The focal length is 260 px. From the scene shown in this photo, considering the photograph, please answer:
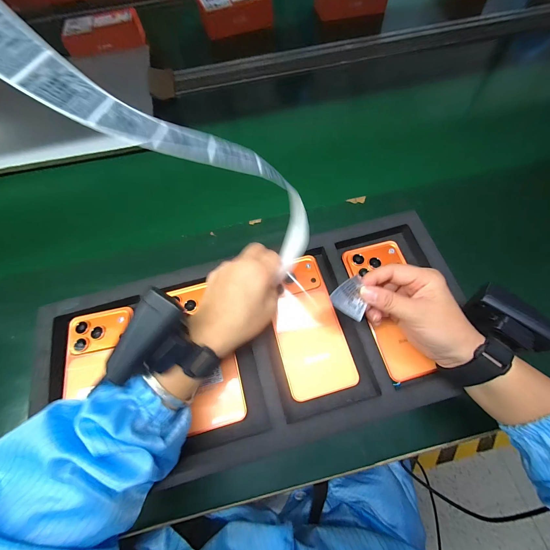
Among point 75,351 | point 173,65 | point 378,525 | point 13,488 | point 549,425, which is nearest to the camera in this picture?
point 13,488

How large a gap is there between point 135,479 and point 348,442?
0.819 feet

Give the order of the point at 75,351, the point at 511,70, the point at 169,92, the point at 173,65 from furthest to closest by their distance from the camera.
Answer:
1. the point at 511,70
2. the point at 173,65
3. the point at 169,92
4. the point at 75,351

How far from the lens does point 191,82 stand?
644 mm

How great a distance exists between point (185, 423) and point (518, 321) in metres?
0.304

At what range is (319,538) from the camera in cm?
23.0

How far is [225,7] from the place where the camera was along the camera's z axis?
705mm

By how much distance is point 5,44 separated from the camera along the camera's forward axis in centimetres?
15.3

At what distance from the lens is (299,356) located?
0.290 metres

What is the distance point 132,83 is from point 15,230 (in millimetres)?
969

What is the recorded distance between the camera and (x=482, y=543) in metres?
0.792

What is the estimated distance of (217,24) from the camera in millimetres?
723

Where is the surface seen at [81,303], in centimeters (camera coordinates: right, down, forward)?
(-23.0, 3.6, 30.9)

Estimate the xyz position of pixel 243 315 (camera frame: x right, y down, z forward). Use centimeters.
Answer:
(-2.9, 3.8, 23.4)

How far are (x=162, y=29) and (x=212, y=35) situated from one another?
0.196 metres

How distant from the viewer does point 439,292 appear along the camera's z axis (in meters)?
0.233

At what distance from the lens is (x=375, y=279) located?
0.251m

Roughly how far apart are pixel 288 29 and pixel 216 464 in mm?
1512

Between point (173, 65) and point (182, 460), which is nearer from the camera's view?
point (182, 460)

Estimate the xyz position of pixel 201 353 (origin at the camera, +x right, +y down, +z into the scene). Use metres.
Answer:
(-0.062, 0.067, 0.216)

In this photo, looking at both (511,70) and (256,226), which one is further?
(511,70)

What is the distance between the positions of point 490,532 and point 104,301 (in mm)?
1299

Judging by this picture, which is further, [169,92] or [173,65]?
[173,65]
